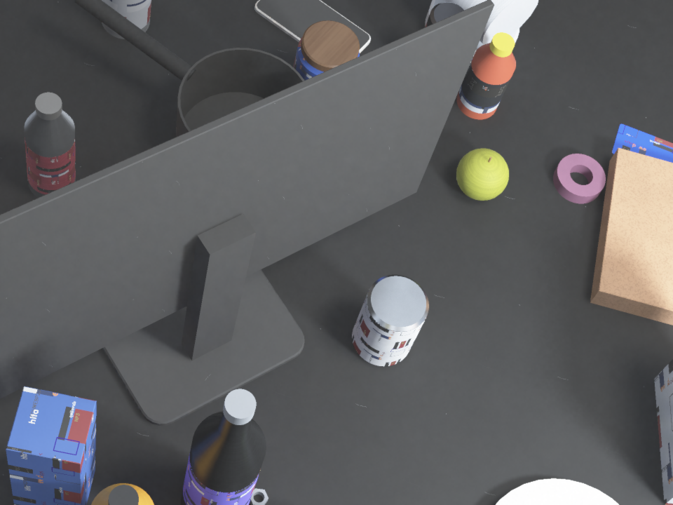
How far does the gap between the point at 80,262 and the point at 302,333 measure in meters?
0.427

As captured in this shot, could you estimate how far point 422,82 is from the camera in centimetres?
139.4

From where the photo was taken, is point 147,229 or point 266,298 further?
point 266,298

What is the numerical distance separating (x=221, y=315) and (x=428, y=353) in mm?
285

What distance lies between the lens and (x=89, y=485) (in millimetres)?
1502

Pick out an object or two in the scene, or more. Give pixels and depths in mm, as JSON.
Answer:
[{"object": "monitor", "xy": [207, 221], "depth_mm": 1376}, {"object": "box", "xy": [52, 449], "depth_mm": 1326}]

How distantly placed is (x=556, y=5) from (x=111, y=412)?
0.893 metres

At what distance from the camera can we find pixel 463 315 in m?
1.711

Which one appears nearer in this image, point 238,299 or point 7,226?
point 7,226

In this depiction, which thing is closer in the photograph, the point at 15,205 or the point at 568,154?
the point at 15,205

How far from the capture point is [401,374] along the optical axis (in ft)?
5.443

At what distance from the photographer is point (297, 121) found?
51.29 inches

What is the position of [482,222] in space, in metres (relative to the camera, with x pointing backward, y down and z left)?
(-1.781, -0.039, -0.192)

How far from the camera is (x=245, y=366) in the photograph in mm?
1620

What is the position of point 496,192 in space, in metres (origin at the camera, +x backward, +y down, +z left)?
(-1.761, -0.078, -0.208)

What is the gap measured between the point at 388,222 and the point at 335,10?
338mm

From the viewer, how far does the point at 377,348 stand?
161.4cm

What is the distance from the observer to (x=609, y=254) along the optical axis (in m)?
1.747
